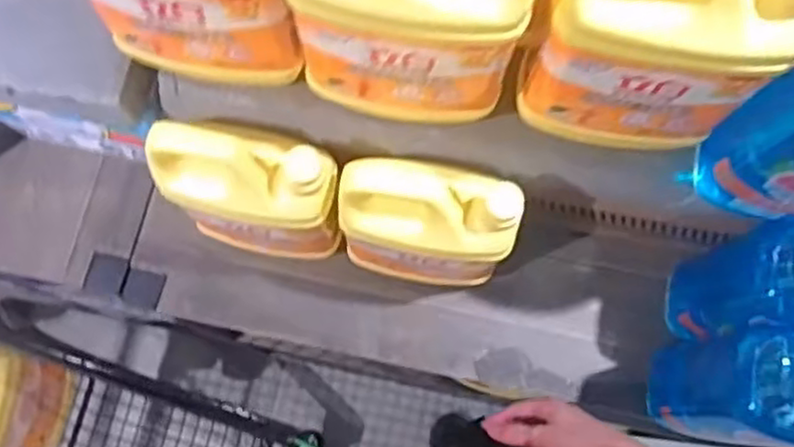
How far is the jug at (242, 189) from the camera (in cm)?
61.9
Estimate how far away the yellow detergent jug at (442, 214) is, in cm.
61.9
